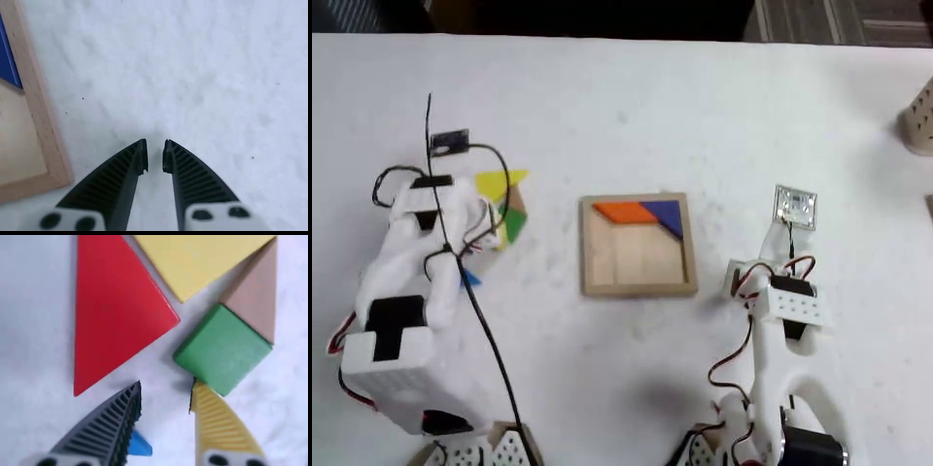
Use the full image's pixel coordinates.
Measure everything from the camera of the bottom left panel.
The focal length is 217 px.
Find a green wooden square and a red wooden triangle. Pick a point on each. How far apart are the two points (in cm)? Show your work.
Green wooden square: pixel (223, 347), depth: about 10.5 cm
Red wooden triangle: pixel (112, 317), depth: about 10.2 cm
Offset in the image plane: about 5.5 cm
Depth offset = 10.5 - 10.2 = 0.3 cm
Straight-line distance = sqrt(offset in the image plane^2 + depth offset^2) = sqrt(5.5^2 + 0.3^2) = 5.5 cm
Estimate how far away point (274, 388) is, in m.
0.125
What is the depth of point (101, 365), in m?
0.109
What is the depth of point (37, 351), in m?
0.117
